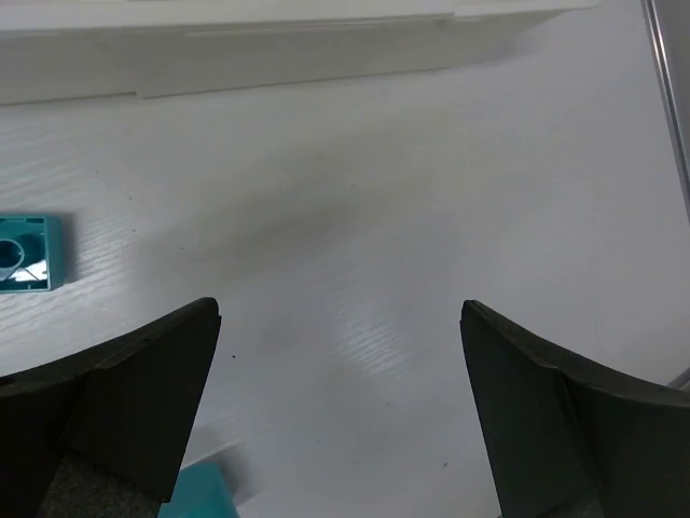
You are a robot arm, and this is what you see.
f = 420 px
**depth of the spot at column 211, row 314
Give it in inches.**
5.7

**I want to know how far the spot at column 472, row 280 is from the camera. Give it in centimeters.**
27.2

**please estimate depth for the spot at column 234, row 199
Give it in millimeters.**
217

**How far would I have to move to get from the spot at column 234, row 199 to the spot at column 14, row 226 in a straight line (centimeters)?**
9.4

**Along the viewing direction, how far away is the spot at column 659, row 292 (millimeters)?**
339

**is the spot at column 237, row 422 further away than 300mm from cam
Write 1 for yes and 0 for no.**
0

